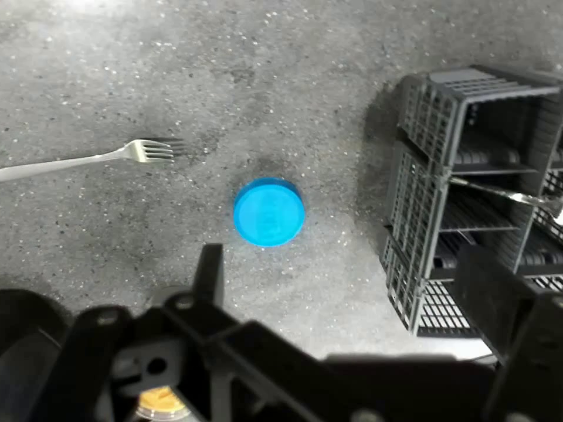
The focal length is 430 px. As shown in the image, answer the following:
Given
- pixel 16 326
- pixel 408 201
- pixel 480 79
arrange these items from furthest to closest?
1. pixel 16 326
2. pixel 408 201
3. pixel 480 79

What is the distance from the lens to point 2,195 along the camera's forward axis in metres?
0.41

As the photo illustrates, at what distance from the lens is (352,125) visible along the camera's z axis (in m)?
0.42

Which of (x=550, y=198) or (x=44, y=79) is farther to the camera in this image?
(x=44, y=79)

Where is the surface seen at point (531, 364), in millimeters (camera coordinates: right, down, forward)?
(49, 30, 88)

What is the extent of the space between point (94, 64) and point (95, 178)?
0.11m

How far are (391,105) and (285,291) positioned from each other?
0.768 feet

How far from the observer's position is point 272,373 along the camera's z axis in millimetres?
83

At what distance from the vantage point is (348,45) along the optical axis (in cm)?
38.4

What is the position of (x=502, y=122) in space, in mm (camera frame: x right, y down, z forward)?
(183, -74, 368)

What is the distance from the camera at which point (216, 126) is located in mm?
404

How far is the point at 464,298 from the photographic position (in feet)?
0.51

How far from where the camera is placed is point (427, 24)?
15.10 inches

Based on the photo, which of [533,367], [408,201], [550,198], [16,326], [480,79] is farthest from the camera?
[16,326]

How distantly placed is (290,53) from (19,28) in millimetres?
230

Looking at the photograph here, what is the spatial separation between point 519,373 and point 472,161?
28.7 centimetres

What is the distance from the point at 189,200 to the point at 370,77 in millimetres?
211

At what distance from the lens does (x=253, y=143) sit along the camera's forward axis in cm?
41.5

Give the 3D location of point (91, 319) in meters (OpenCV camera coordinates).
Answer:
(-0.046, 0.027, 0.102)

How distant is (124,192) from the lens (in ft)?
1.39

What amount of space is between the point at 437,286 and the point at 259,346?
1.252 ft

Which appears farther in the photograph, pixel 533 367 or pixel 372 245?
pixel 372 245

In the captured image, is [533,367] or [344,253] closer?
[533,367]
